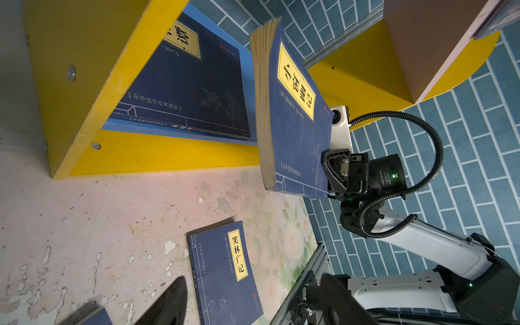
the book @ (295, 115) distance to camera = 18 centimetres.
offset from gripper axis to the book @ (295, 115) = Right 4 centimetres, up 6 centimetres.
the ribbed black hose lateral offset relative to the gripper = Right 21 centimetres.
forward reach from the gripper tips to the ribbed black hose = 21 centimetres.
